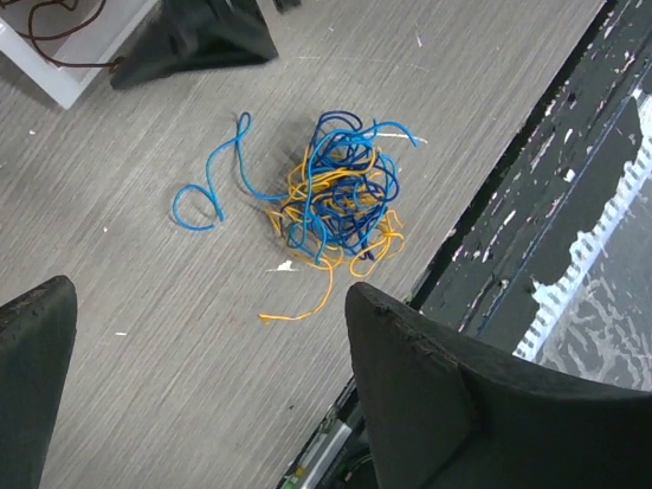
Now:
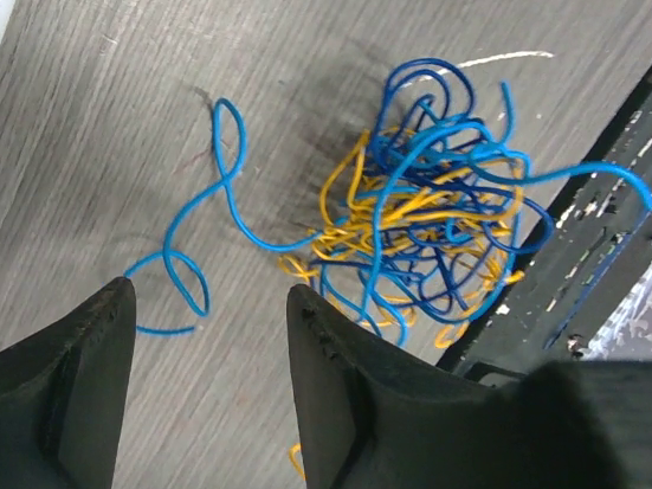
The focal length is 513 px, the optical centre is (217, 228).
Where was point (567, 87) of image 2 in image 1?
[441, 163]
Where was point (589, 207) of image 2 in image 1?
[476, 253]
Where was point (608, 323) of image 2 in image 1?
hidden
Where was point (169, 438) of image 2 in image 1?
[183, 331]
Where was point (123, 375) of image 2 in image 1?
on the gripper
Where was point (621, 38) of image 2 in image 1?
[471, 143]
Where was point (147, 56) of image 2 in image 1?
[212, 92]
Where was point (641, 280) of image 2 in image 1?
[533, 328]
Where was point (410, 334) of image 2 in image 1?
hidden
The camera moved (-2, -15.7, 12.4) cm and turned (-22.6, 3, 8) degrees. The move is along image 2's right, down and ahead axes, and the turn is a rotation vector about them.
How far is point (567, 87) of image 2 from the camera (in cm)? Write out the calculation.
Same point in image 1: (441, 163)
Lens distortion: small
Without the rotation = (441, 163) rotated by (22.6, -3, -8) degrees = (413, -96)
Shift in y = -96 - 87 = -183 px
Pixels from centre = -96 - 228 = -324 px
Depth = (focal length * move down - pixels from centre * move ahead) / shift = (513 * (-15.7) - (-324) * 12.4) / (-183) = (-8054.1 - (-4017.6)) / (-183) = -4036.5 / (-183) = 22.1 cm
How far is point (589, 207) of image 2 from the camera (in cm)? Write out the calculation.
Same point in image 1: (476, 253)
Lens distortion: small
Without the rotation = (476, 253) rotated by (22.6, -3, -8) degrees = (447, 8)
Shift in y = 8 - 207 = -199 px
Pixels from centre = 8 - 228 = -220 px
Depth = (focal length * move down - pixels from centre * move ahead) / shift = (513 * (-15.7) - (-220) * 12.4) / (-199) = (-8054.1 - (-2728)) / (-199) = -5326.1 / (-199) = 26.8 cm
